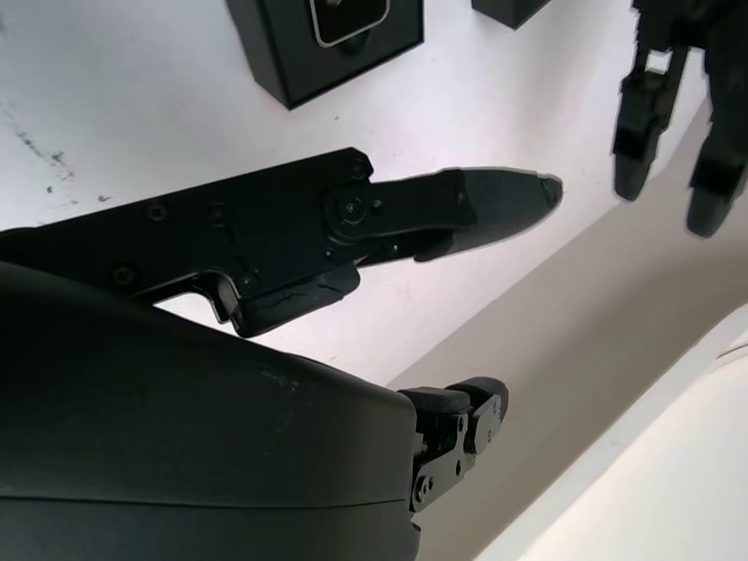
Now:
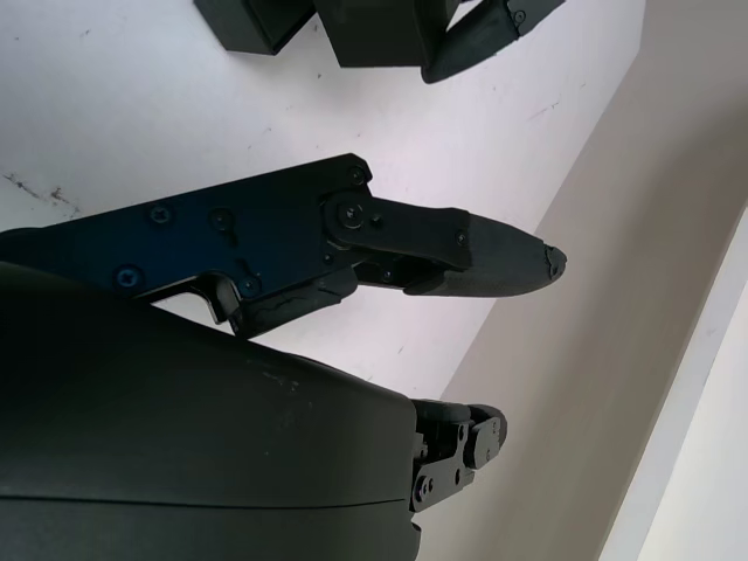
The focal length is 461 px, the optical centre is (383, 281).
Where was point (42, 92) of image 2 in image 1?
[75, 76]
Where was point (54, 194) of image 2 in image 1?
[55, 157]
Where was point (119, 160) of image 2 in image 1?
[124, 144]
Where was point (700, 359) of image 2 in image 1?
[595, 463]
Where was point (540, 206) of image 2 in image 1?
[515, 274]
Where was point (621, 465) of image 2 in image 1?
[495, 524]
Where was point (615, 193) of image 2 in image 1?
[594, 283]
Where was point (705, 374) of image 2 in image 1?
[593, 478]
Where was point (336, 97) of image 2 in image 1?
[345, 139]
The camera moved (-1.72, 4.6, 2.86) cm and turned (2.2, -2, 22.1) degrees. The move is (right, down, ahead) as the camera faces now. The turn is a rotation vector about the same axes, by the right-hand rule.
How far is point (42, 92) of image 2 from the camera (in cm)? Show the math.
Same point in image 1: (75, 76)
Lens distortion: small
With the camera's turn undone = (75, 76) rotated by (-2.2, 2, -22.1) degrees = (52, 224)
Shift in y = 224 − 92 = 132 px
Pixels from centre = 224 − 281 = -57 px
Depth = (focal length × move down − pixels from centre × move ahead) / shift = (461 × 4.6 − (-57) × 2.86) / 132 = (2120.6 − (-163.02)) / 132 = 2283.62 / 132 = 17.3 cm
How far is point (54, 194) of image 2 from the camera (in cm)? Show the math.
Same point in image 1: (55, 157)
Lens distortion: small
With the camera's turn undone = (55, 157) rotated by (-2.2, 2, -22.1) degrees = (61, 303)
Shift in y = 303 − 194 = 109 px
Pixels from centre = 303 − 281 = 22 px
Depth = (focal length × move down − pixels from centre × move ahead) / shift = (461 × 4.6 − 22 × 2.86) / 109 = (2120.6 − 62.92) / 109 = 2057.68 / 109 = 18.9 cm
